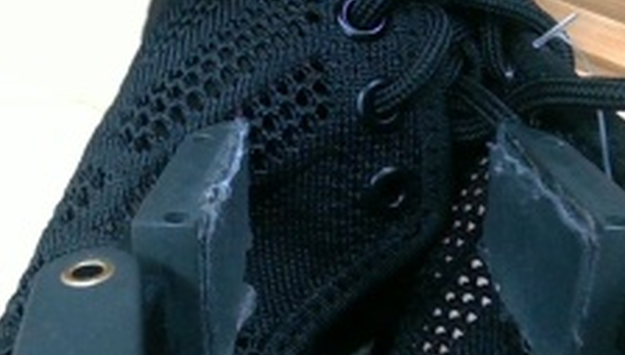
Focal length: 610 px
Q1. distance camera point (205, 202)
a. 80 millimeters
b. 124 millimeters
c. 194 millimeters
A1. a

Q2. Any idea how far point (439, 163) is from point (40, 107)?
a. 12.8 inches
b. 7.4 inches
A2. b

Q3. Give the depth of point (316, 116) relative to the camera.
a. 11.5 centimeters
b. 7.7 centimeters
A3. a

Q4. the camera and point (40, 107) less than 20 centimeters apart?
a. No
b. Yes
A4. a

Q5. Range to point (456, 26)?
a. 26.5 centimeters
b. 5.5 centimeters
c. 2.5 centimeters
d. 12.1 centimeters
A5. d

